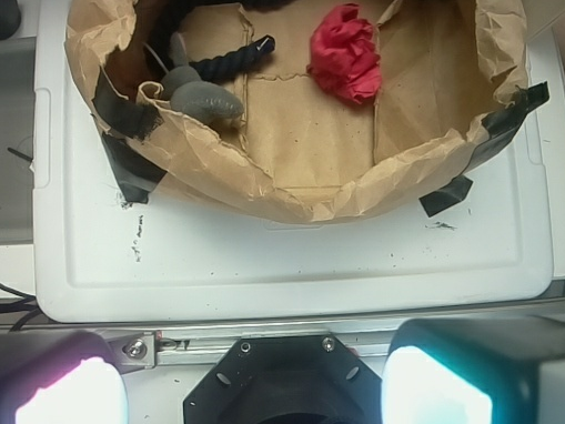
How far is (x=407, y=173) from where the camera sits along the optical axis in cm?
17.2

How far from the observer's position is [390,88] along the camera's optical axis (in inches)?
11.85

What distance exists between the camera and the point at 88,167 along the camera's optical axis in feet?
0.929

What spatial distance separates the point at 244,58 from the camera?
27.8 centimetres

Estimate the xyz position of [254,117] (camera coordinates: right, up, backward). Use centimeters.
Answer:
(-2.2, 7.5, -29.2)

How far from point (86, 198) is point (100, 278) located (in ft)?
0.217

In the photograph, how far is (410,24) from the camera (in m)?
0.300

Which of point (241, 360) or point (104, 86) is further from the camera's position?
point (241, 360)

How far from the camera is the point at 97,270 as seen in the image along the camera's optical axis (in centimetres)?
27.6

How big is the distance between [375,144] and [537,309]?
7.70 inches

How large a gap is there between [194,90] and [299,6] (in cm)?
13.0

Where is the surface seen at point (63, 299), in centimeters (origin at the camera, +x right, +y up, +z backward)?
(-17.4, -7.0, -27.1)

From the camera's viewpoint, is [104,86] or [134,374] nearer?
[104,86]

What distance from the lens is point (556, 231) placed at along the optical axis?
0.313 m

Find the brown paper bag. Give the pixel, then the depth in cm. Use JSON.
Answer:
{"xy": [280, 191], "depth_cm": 15.8}

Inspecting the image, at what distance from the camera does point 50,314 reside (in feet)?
0.883

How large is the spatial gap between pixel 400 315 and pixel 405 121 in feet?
0.501

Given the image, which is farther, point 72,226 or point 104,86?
point 72,226
